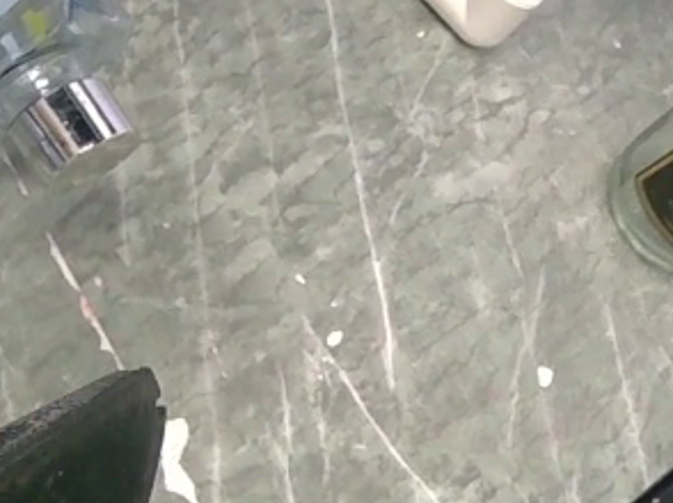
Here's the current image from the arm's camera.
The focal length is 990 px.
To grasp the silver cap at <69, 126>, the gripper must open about 1.3 in.
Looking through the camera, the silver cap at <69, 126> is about 11.8 in away.
